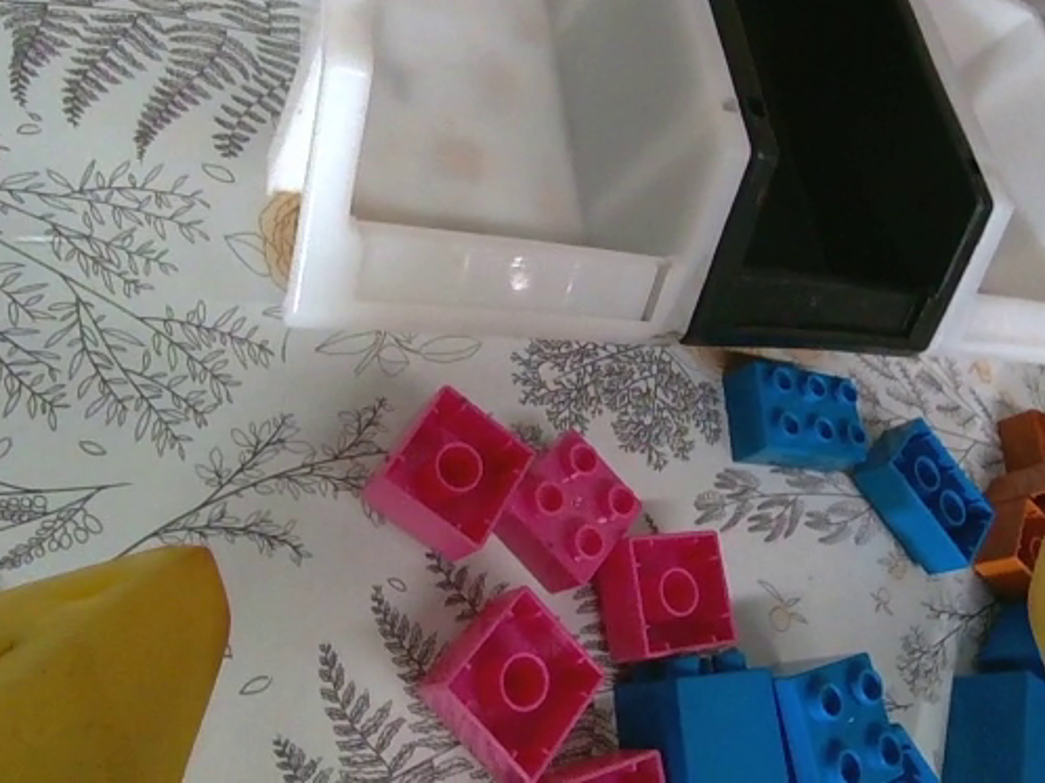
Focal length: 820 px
sensor-to-pink lego at column 662, row 582 distance:
9in
the blue brick at column 794, row 416 actual length:
2in
the blue lego at column 920, row 490 depth value:
12in
